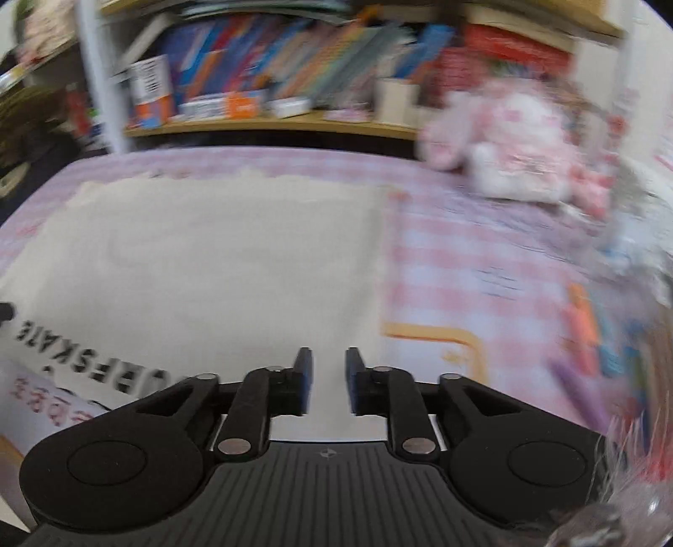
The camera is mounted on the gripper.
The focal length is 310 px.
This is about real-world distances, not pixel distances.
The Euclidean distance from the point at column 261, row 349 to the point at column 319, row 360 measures 4 centimetres.
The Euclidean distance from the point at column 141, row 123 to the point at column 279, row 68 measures 31 centimetres.
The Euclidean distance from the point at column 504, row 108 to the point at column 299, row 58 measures 34 centimetres.
